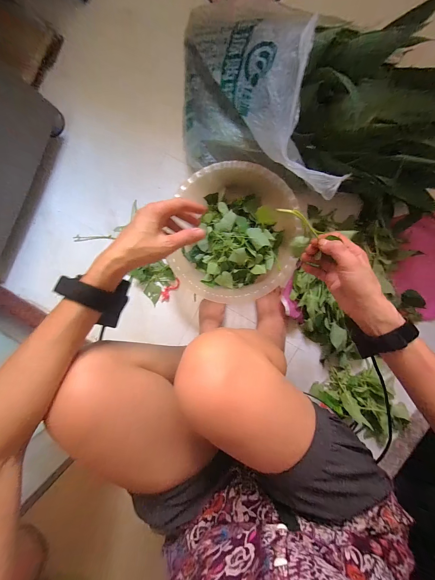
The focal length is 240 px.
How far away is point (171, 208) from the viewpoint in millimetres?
312

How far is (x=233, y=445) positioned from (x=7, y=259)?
33.57 inches

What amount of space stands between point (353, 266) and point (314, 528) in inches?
13.06

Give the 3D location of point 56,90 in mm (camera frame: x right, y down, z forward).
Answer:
(-479, -595, 703)

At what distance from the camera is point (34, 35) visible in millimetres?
636

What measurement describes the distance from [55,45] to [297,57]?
719 millimetres

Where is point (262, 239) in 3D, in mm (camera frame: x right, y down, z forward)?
(112, -124, 581)

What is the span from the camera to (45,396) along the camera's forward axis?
231mm

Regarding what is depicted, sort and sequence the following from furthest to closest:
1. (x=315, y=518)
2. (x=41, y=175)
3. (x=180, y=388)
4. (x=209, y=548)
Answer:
(x=41, y=175), (x=315, y=518), (x=209, y=548), (x=180, y=388)

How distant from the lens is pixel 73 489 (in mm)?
746

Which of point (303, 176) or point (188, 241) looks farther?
point (303, 176)

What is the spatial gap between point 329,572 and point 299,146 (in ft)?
2.034

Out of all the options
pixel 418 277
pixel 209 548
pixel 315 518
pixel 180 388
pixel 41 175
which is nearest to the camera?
pixel 180 388

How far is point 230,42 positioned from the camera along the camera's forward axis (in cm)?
48.2

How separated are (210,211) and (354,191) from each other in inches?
14.12

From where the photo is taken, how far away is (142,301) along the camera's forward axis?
70.4 cm

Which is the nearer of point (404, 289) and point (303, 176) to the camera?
point (303, 176)

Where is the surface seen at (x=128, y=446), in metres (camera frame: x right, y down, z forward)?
(-0.114, 0.200, 0.303)

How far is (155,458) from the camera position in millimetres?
318

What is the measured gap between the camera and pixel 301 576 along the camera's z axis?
20.3 cm

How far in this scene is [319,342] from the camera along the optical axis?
630 millimetres

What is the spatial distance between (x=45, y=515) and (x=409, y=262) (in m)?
1.222

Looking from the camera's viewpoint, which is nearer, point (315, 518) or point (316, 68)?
point (315, 518)
